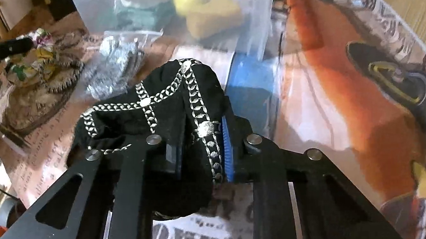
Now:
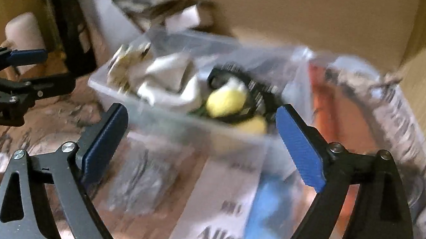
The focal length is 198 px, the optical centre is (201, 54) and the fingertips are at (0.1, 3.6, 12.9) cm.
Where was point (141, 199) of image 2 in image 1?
[106, 77]
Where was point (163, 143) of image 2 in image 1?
[135, 33]
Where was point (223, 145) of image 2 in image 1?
[193, 22]
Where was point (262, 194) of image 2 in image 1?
[238, 71]
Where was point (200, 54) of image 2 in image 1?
out of view
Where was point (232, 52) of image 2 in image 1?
out of view
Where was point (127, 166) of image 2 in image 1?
[98, 55]
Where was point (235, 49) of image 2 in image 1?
out of view
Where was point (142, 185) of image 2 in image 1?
[108, 65]
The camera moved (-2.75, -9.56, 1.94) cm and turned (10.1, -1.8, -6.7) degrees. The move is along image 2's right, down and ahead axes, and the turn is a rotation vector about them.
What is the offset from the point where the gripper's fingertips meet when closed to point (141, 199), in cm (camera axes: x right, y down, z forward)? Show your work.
Same point in image 1: (106, 77)
Lens distortion: too large to triangulate
Depth ≈ 14.1 cm
Right of the camera ≈ -5.7 cm
Down from the camera ≈ 13.6 cm
Offset = (right, down, depth) − fingertips = (-5.7, 13.6, 14.1) − (0.1, 3.6, 12.9) = (-5.8, 10.0, 1.2) cm
If I closed now, would that point be between the fingertips? no
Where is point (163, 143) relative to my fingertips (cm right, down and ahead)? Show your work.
Same point in image 1: (135, 33)
Lens distortion: too large to triangulate
Depth ≈ 22.3 cm
Right of the camera ≈ -4.7 cm
Down from the camera ≈ 11.0 cm
Offset = (right, down, depth) − fingertips = (-4.7, 11.0, 22.3) − (0.1, 3.6, 12.9) = (-4.8, 7.4, 9.4) cm
If I closed now, would that point be between the fingertips? no
